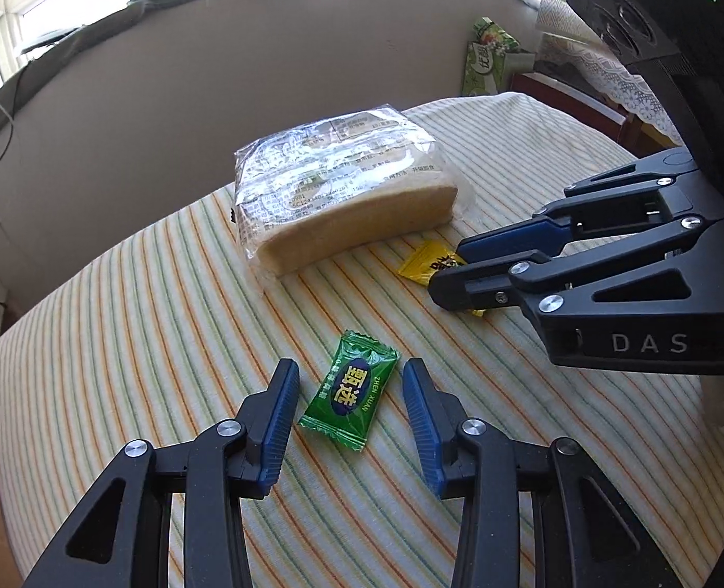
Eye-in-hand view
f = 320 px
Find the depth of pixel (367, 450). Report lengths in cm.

Around 11 centimetres

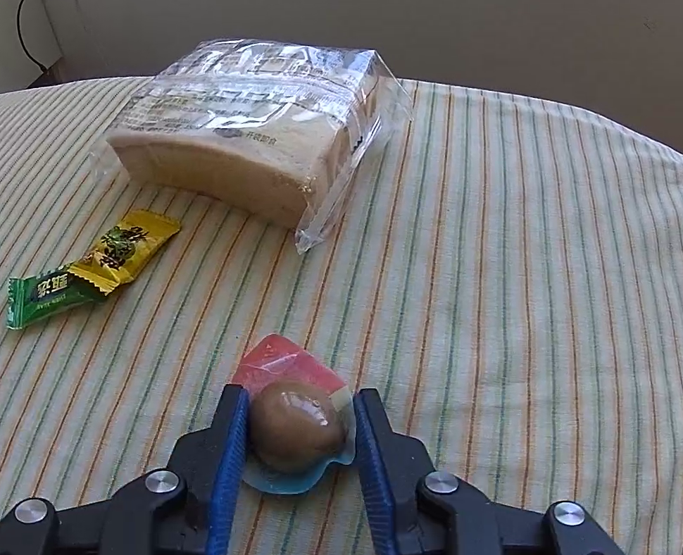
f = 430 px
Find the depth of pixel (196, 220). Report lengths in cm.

Around 17 centimetres

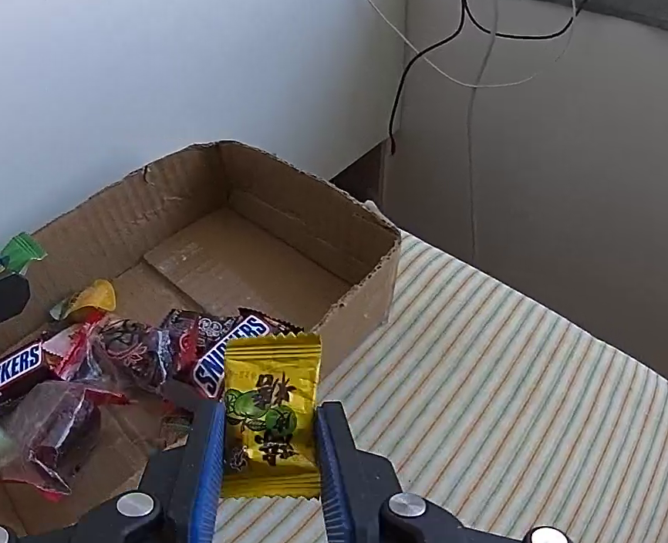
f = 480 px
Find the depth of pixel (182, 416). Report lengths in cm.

Around 22 centimetres

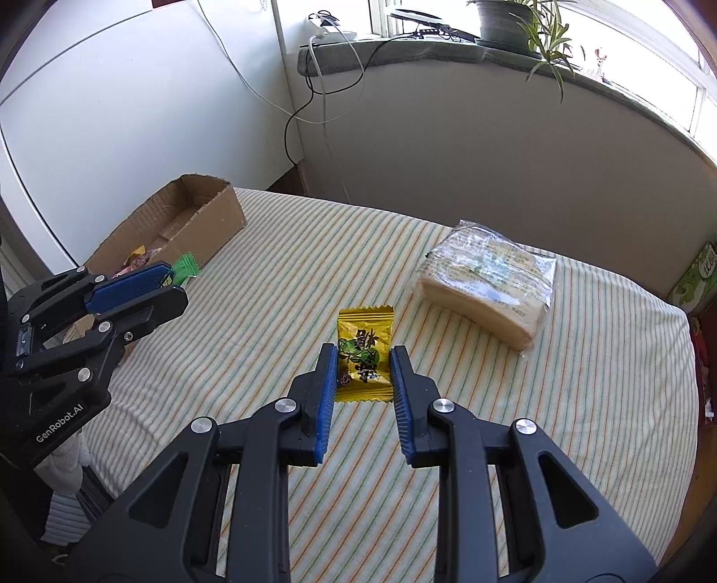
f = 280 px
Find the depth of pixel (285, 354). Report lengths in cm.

Around 22 centimetres

